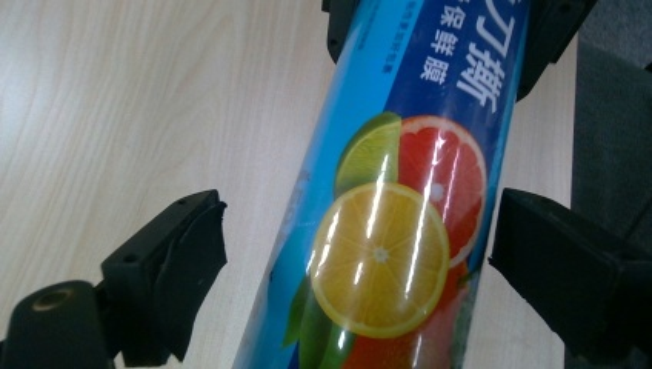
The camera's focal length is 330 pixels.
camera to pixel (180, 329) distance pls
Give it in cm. ~7.3 centimeters
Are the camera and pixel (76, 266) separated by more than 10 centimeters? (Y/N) Y
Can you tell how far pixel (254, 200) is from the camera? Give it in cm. ~20.4 centimeters
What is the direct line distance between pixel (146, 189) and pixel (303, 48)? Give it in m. ~0.136 meters
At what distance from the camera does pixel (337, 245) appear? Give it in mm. ~77 millimeters
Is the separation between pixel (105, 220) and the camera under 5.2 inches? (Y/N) N
